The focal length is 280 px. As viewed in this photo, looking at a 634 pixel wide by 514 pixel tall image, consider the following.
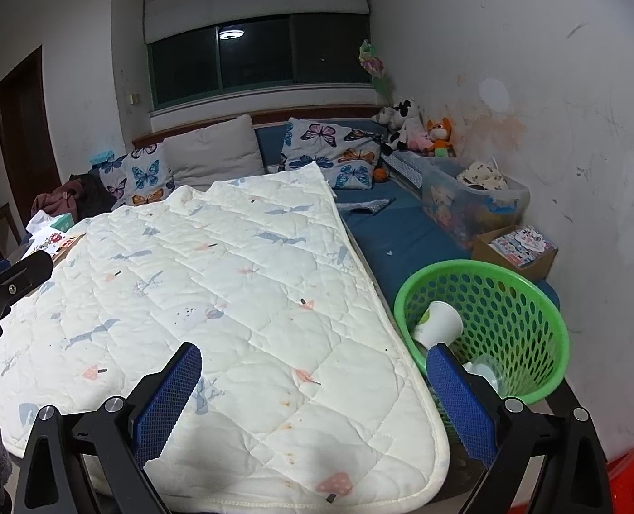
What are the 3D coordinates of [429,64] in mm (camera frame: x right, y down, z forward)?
(667, -1146, 1263)

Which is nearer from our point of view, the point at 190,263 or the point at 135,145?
the point at 190,263

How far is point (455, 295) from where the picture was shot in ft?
1.451

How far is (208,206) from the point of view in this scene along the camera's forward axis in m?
0.592

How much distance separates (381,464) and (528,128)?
3.721ft

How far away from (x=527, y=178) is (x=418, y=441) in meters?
1.063

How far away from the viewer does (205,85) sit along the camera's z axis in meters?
2.063

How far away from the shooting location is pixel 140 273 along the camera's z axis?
38.5cm

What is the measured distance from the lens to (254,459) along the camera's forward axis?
16.6cm

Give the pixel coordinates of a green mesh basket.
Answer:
(515, 301)

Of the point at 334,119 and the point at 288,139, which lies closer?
the point at 288,139

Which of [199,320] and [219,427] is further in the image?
[199,320]

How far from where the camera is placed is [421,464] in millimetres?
156

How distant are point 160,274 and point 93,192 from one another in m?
1.740

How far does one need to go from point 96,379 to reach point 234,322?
18.4cm

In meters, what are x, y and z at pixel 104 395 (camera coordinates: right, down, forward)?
(-0.221, 0.142, 0.201)

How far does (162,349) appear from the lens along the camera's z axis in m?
0.259

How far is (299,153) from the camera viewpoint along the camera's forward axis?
5.230 ft
